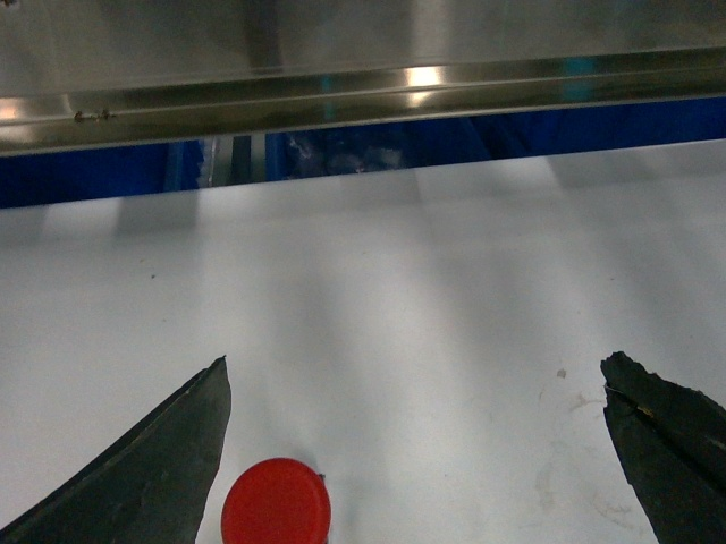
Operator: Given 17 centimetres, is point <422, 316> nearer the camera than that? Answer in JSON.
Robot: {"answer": false}
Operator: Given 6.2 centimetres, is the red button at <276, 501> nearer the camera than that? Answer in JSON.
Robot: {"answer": false}
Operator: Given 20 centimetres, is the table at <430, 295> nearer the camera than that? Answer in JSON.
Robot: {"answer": false}
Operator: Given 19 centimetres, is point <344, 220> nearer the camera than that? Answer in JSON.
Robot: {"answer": false}
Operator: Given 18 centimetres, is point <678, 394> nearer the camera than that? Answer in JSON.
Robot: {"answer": true}
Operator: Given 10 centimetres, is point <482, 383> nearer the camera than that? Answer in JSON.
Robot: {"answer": false}
